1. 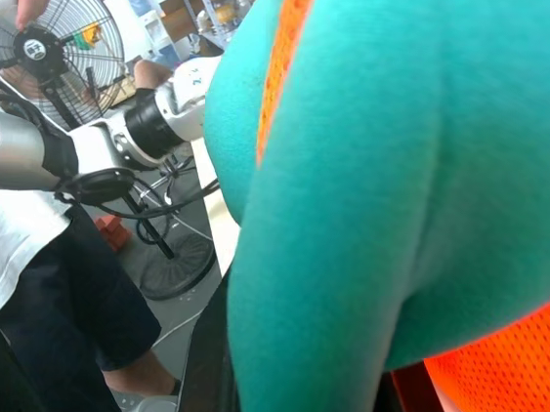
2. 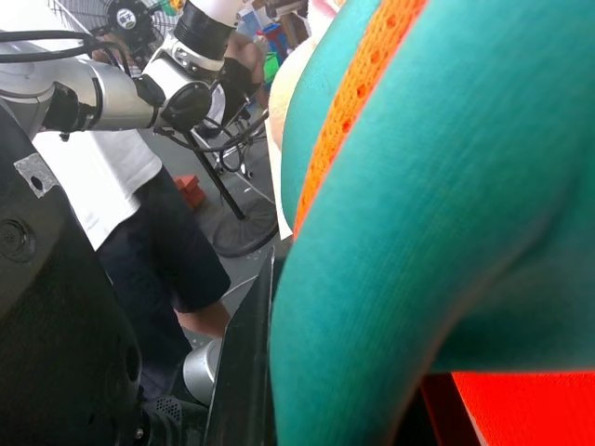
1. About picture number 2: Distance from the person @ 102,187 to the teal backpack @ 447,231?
676 mm
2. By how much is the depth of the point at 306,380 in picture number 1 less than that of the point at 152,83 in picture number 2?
319 mm
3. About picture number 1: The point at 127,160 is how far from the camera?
361 mm
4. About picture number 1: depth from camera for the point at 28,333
523 mm
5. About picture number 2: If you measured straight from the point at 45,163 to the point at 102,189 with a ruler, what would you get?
431 mm
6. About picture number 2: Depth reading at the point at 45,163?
231 mm
